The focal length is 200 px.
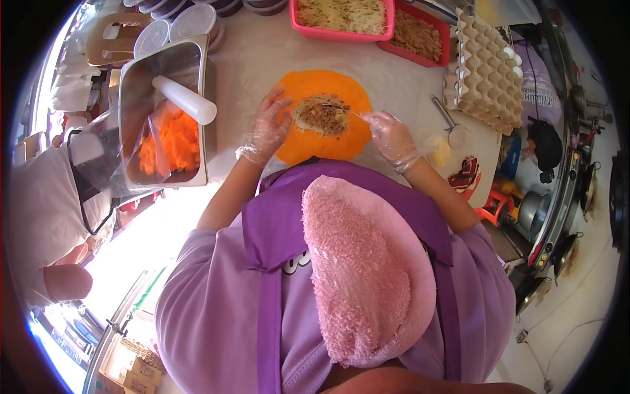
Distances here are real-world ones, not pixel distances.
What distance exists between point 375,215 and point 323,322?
0.289 ft

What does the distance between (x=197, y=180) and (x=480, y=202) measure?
887 mm

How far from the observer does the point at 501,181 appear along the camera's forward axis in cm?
109.8

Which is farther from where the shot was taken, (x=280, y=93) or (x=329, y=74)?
(x=329, y=74)

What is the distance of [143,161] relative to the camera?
12.87 inches

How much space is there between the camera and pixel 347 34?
11.44 inches

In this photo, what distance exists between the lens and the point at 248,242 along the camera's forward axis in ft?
0.598

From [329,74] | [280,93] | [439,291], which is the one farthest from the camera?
[329,74]

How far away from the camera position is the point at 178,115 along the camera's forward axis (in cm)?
31.0

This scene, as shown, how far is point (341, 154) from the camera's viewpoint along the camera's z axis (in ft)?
1.638

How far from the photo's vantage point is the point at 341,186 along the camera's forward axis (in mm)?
168

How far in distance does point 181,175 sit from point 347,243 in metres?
0.460

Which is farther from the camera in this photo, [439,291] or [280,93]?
[280,93]

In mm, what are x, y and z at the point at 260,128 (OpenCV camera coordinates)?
(-111, -140, 353)

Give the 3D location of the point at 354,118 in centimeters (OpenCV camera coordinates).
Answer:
(8.7, -20.7, 46.3)

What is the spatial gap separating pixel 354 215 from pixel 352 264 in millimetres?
45

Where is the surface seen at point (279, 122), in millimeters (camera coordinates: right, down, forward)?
(-78, -156, 370)

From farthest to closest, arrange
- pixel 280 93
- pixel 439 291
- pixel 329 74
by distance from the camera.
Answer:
pixel 329 74 → pixel 280 93 → pixel 439 291

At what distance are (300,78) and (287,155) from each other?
0.194 m

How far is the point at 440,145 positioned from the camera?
0.457 meters

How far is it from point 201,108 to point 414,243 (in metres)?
0.329

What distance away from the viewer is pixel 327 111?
410 mm

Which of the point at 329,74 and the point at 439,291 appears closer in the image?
the point at 439,291
